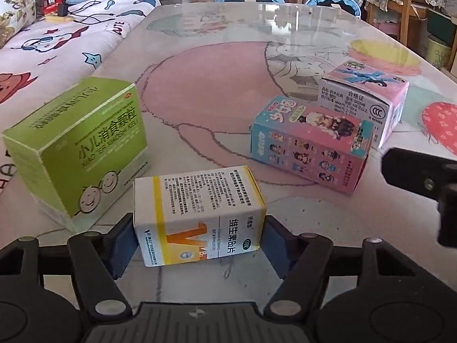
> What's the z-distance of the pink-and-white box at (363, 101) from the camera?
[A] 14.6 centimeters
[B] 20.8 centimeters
B
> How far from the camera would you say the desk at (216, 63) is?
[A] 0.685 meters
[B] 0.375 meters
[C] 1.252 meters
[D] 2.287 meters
B
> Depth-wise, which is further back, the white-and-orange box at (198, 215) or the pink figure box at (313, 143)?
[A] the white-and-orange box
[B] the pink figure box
B
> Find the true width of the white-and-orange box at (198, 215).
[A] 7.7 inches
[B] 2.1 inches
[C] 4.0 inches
B
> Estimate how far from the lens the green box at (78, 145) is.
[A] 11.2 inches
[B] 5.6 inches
B
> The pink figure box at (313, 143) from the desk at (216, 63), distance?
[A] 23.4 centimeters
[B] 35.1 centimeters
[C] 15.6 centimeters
A
